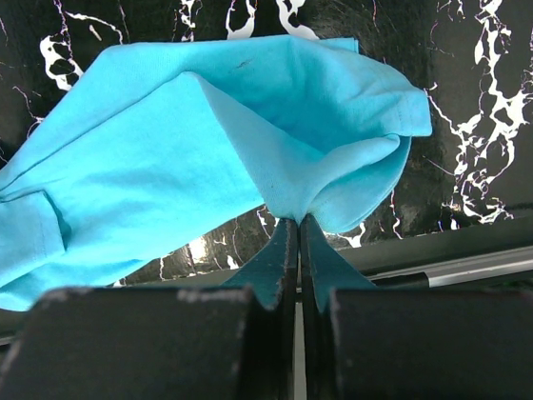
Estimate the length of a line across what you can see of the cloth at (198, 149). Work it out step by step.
Physical size ≈ 13.3 cm
Edge pixels: (172, 43), (217, 226)
Apparent size = √((217 - 172)² + (226 - 43)²) = 188 px
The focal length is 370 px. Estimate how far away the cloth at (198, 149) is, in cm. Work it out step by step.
Depth = focal length · physical size / apparent size = 370 · 13.3 / 188 = 26.2 cm
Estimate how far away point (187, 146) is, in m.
0.273
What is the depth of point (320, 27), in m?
0.261
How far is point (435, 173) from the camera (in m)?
0.298
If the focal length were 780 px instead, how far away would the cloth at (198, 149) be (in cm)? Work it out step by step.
Depth = focal length · physical size / apparent size = 780 · 13.3 / 188 = 55.2 cm
